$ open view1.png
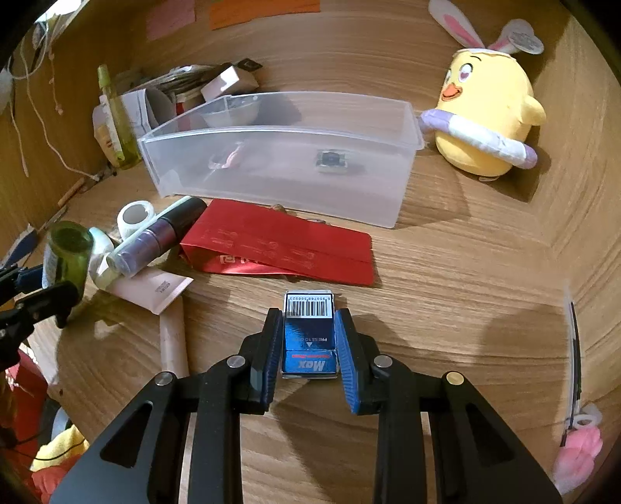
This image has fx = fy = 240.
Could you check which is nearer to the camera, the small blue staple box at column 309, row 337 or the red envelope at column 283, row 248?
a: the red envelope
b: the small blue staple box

b

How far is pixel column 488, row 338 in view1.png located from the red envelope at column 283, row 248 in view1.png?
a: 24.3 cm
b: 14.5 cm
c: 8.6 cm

b

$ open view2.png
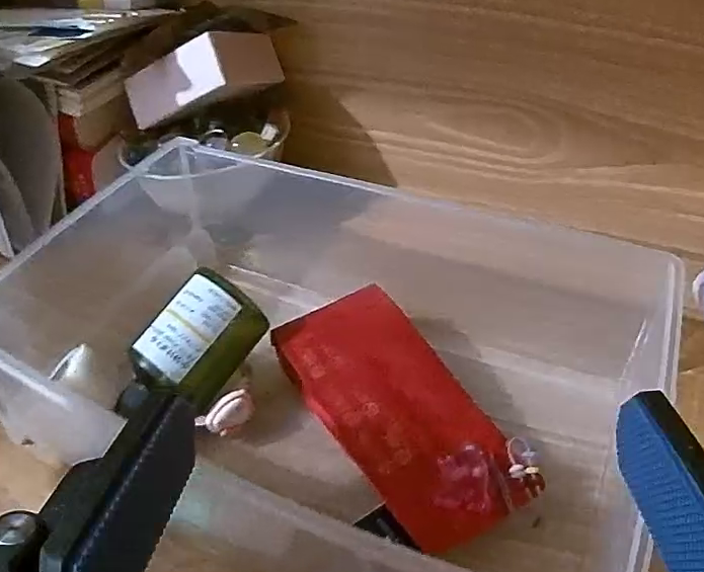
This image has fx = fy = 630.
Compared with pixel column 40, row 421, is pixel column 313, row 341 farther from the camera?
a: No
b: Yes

b

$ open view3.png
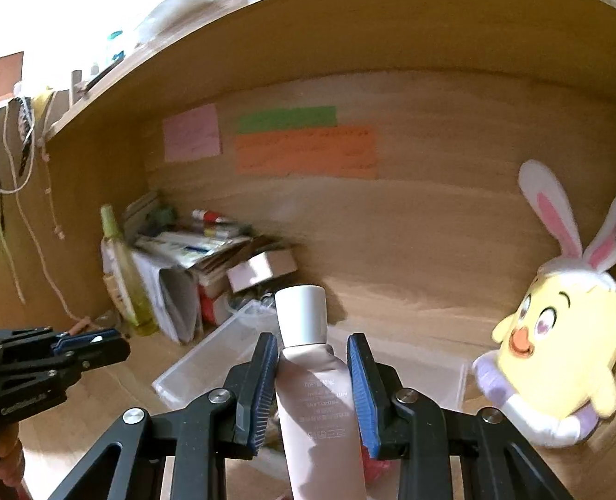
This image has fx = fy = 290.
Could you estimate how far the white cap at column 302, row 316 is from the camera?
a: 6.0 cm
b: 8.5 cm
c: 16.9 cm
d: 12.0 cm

d

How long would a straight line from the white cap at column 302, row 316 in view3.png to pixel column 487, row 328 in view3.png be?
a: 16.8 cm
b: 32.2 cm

b

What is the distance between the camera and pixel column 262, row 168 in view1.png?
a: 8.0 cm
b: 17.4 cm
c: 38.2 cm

b

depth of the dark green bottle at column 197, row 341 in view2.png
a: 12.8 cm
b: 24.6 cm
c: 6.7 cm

b

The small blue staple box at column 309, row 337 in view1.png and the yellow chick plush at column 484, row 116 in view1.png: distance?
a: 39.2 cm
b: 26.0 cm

b

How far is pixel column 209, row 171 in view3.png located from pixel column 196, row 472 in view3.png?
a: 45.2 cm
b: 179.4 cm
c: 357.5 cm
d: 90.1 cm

a

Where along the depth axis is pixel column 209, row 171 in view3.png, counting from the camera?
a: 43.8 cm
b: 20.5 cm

a

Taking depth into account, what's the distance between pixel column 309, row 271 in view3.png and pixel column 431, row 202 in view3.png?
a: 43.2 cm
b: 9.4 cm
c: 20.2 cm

c

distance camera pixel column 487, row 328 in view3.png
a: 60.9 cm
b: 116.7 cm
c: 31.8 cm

c

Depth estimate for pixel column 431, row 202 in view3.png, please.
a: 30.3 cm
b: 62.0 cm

a

